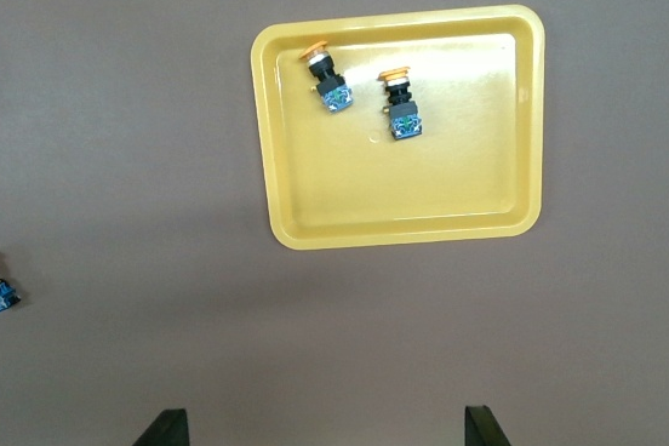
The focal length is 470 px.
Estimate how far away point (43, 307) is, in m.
0.649
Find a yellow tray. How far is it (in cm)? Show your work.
Pixel: (348, 186)
Edge pixels: (261, 140), (542, 117)
Size in pixels = sqrt((542 - 261)^2 + (140 - 117)^2) = 282 px
Real size ≈ 33.1 cm
Depth = focal length * real size / size in pixels = 470 * 33.1 / 282 = 55.2 cm
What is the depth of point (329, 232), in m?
0.595
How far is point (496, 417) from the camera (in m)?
0.671
